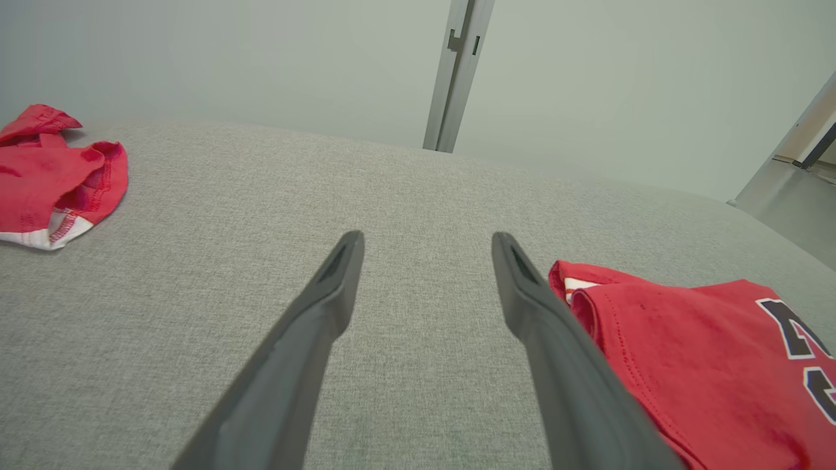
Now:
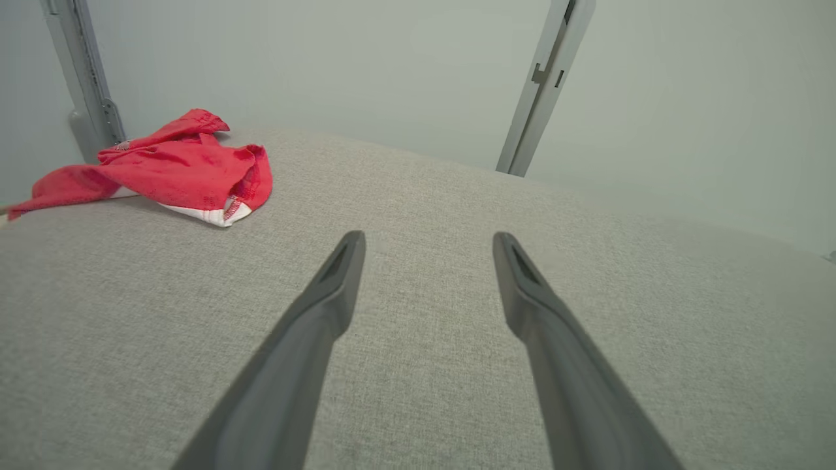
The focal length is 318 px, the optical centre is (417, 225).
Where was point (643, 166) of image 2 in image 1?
[564, 131]
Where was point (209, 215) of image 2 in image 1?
[29, 238]
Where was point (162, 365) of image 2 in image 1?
out of view
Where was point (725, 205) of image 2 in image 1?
[641, 162]
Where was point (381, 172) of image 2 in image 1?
[272, 160]
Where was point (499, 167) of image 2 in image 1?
[426, 143]
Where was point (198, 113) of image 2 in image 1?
[38, 110]
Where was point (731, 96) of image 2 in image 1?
[640, 56]
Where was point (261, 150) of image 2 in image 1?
[117, 147]
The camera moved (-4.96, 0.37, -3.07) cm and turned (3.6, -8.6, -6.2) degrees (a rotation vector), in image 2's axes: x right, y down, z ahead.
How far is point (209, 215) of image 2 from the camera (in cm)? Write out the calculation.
Match in image 1: (29, 238)
Lens distortion: too large to triangulate
Depth by eye ≈ 25.4 cm
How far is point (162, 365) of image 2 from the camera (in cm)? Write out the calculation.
Match in image 1: out of view, so can't triangulate
Depth by eye ≈ 17.0 cm
